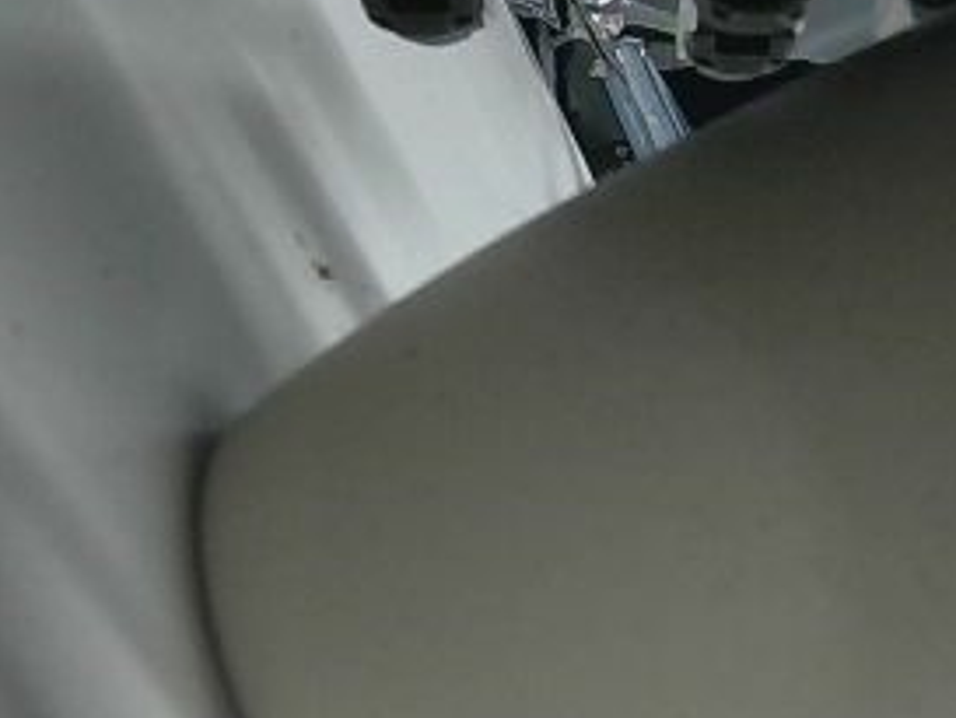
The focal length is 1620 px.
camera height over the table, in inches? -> 2.8
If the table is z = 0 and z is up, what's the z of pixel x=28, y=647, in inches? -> 0.0
